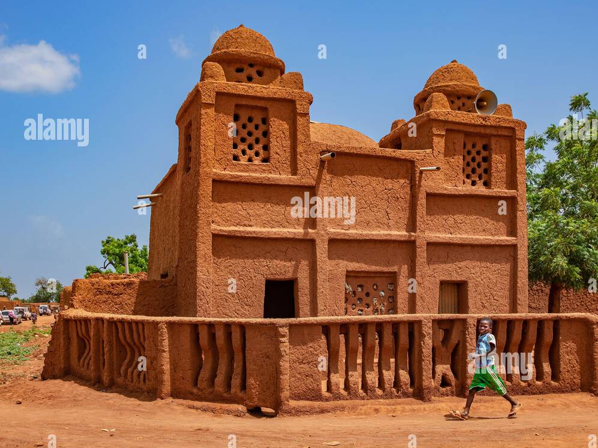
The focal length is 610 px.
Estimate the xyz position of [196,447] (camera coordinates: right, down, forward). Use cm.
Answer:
(-106, 230, 632)

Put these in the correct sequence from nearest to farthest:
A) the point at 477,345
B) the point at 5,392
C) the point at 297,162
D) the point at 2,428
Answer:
the point at 2,428 < the point at 477,345 < the point at 5,392 < the point at 297,162

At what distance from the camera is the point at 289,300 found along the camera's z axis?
52.5ft

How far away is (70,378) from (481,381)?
7.25 meters

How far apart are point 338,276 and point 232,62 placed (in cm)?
511

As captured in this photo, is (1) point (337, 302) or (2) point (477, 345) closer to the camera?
(2) point (477, 345)

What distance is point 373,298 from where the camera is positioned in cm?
1300

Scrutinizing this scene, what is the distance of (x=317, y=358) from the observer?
8321 mm

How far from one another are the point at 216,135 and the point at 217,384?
5.40m

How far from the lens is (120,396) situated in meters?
9.16

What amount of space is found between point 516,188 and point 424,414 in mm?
7545

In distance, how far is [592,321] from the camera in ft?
31.5

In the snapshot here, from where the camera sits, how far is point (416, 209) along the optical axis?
13201mm

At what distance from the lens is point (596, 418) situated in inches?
325

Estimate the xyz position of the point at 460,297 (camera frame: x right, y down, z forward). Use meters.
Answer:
(3.64, 1.67, 13.72)

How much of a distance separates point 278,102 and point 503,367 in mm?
6739

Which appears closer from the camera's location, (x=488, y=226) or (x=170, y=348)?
(x=170, y=348)

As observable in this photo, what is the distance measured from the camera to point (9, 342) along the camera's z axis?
20407mm

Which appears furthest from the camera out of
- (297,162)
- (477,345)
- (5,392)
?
(297,162)

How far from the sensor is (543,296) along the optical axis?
19705 millimetres

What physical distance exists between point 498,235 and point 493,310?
1744 mm

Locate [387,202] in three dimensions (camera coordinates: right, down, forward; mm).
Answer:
(1898, -463, 13096)
